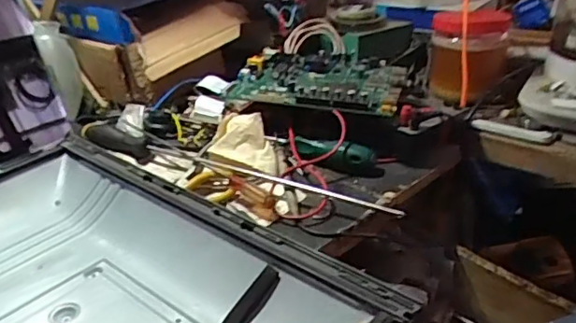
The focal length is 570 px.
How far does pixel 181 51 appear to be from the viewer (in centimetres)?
75.3

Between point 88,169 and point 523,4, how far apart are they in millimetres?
683

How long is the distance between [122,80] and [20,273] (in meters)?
0.311

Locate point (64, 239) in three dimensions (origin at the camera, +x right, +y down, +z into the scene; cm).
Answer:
(-19.9, 6.9, 50.5)

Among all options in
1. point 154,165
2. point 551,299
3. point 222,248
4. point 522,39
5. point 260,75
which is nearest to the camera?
point 222,248

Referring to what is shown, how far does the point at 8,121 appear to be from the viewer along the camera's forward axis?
2178 mm

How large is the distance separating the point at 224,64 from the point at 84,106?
7.84 inches

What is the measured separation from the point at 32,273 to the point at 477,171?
0.669 m

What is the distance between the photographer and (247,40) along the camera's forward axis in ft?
2.673

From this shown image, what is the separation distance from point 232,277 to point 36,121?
224.7 cm

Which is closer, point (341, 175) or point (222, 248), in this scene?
point (222, 248)

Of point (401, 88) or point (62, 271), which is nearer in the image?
point (62, 271)

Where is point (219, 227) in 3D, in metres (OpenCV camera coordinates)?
(-0.055, 0.053, 0.458)

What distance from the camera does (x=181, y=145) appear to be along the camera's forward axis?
65.5 centimetres

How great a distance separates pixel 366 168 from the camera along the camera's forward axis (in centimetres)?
60.4

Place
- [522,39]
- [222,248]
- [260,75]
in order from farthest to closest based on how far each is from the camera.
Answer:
[522,39] → [260,75] → [222,248]

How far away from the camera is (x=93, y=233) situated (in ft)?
1.647

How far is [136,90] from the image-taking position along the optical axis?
2.399 ft

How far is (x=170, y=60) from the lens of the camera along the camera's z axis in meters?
0.733

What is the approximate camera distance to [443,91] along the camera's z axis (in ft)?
2.340

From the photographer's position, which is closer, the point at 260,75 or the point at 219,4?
the point at 260,75

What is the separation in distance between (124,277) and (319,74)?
0.366 meters

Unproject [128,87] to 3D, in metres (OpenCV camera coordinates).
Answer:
(-0.203, -0.095, 0.726)
